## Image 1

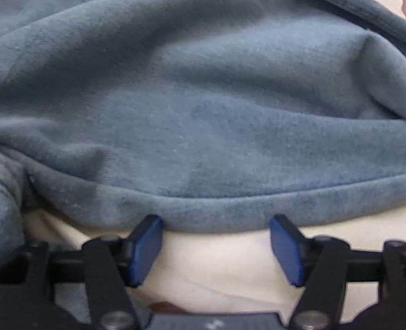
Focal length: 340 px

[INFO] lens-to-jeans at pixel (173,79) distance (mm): 189
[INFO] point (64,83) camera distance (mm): 159
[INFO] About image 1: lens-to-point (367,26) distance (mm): 203
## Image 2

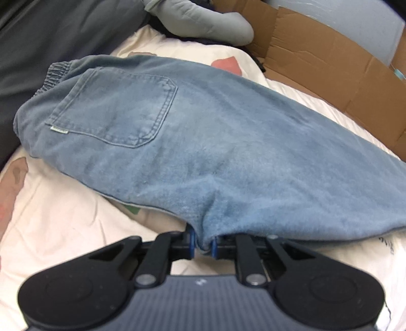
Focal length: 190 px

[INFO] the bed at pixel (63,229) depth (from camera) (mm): 143
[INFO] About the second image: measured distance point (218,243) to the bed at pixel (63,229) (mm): 150
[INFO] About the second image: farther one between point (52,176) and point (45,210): point (52,176)
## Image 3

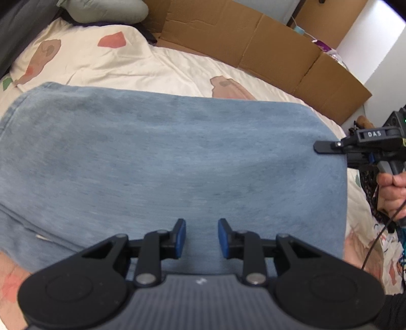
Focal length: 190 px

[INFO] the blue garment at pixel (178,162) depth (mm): 200
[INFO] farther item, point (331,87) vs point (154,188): point (331,87)
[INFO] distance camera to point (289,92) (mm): 539
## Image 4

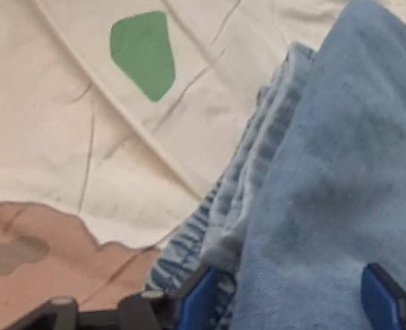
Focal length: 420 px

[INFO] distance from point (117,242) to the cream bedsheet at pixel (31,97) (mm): 118
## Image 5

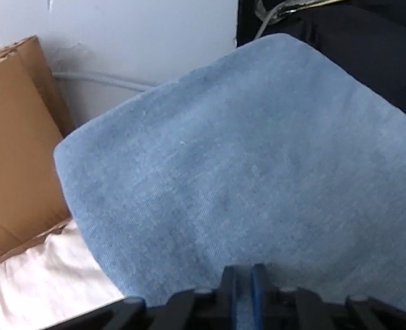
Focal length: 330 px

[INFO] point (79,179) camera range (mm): 184
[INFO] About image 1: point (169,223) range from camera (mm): 164
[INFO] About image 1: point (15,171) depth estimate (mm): 120
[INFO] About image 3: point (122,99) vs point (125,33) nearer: point (122,99)
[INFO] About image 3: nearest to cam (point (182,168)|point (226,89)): point (182,168)
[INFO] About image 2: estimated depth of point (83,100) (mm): 172
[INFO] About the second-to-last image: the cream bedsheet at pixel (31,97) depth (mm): 259
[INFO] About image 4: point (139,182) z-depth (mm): 243
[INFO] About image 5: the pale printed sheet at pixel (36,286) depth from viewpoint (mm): 266
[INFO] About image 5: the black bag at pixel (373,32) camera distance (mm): 361
